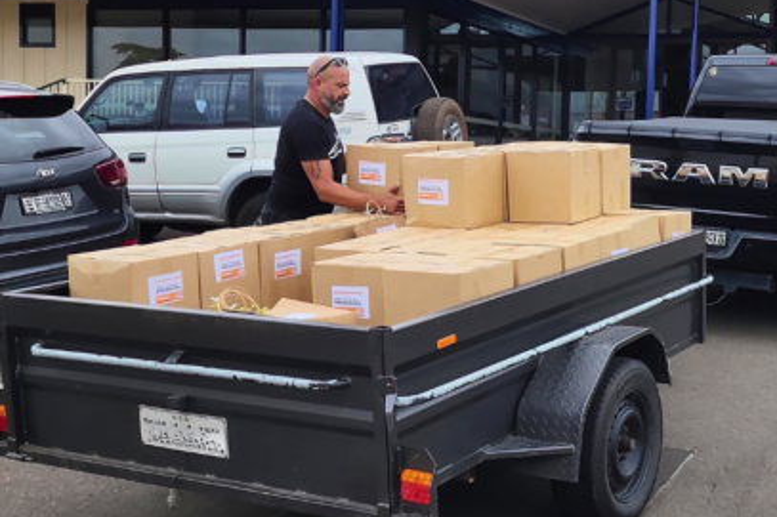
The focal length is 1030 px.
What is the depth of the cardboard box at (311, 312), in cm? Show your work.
Edges: (273, 306), (356, 319)
Actual size ≈ 30.7 cm
Size in the image = sqrt((356 - 273)^2 + (319 - 306)^2) = 84 px
Depth = focal length * actual size / size in the image = 1030 * 30.7 / 84 = 376.4 cm
